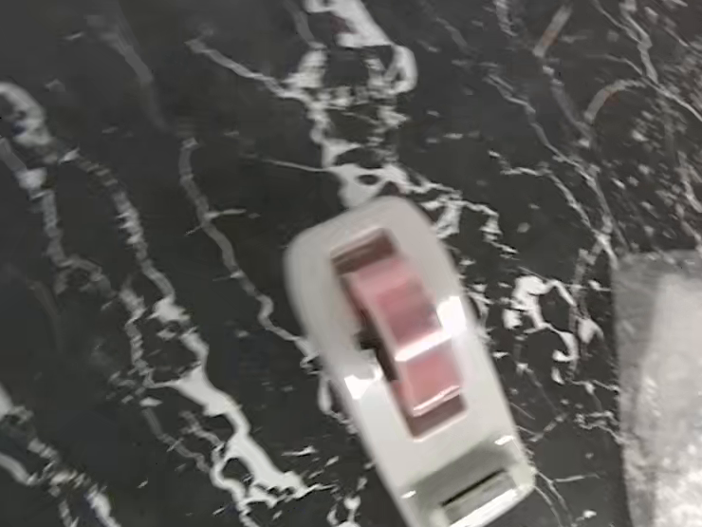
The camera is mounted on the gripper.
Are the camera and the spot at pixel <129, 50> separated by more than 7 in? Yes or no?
Yes.
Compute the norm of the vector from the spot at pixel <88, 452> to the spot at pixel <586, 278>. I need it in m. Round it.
0.20 m.
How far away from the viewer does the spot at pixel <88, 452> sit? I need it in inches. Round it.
10 in.
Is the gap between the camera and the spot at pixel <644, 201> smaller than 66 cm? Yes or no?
Yes.
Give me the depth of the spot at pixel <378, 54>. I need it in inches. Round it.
12 in.
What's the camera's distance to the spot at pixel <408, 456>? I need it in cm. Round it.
22 cm.
